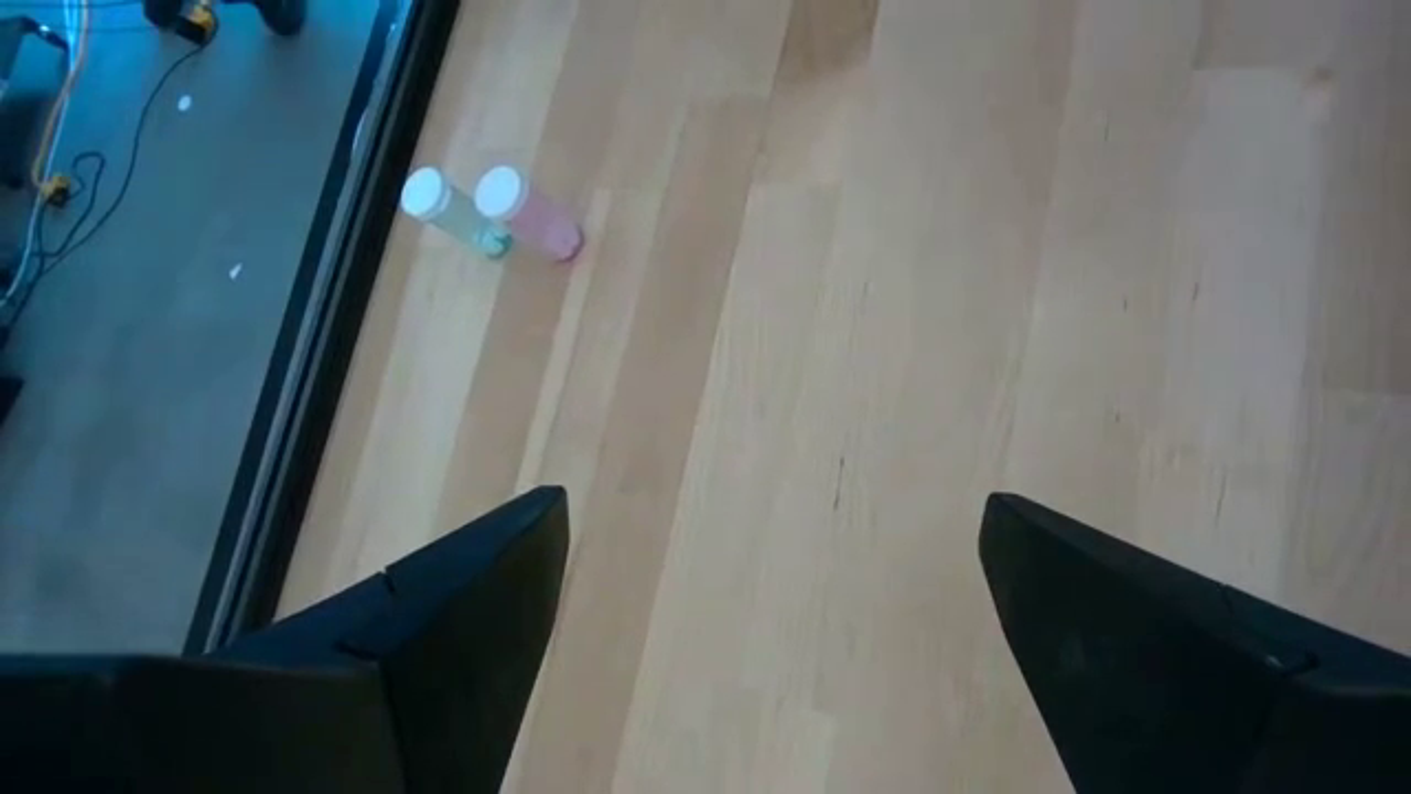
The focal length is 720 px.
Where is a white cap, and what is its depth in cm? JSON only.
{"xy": [501, 195], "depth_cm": 34.5}
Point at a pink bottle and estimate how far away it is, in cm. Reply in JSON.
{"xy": [541, 223], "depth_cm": 36.6}
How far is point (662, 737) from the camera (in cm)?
32.2
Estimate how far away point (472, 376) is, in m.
0.408
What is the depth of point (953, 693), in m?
0.282
